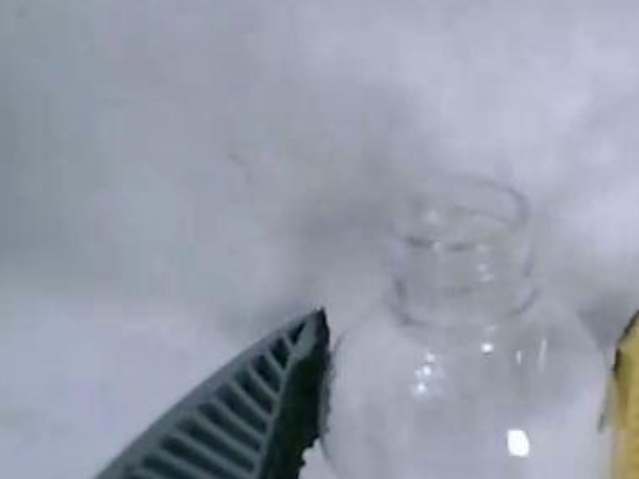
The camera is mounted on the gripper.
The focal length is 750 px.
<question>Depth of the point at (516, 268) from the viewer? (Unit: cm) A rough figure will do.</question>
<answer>Maybe 12 cm.</answer>
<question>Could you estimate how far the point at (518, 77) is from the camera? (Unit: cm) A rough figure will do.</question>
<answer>About 10 cm.</answer>
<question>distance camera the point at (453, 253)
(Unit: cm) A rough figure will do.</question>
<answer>Depth: 11 cm.</answer>
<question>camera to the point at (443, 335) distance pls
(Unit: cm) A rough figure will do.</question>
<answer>The camera is 12 cm from the point at (443, 335).</answer>
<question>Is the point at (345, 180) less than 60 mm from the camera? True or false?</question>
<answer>False.</answer>
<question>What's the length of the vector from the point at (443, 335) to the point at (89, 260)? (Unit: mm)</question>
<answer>Close to 58 mm.</answer>
